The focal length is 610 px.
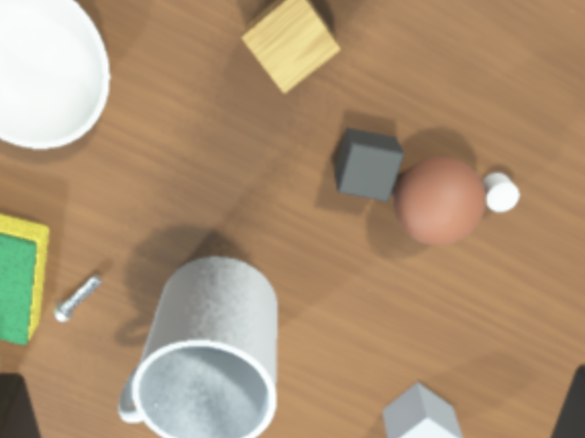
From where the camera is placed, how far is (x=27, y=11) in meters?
0.363

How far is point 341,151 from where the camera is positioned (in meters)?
0.405

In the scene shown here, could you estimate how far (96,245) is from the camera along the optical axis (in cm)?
43.8

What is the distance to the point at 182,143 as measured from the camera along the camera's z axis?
40.6cm

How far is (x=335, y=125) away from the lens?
1.322ft

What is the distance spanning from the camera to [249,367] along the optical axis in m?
0.451

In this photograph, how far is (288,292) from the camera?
458 millimetres

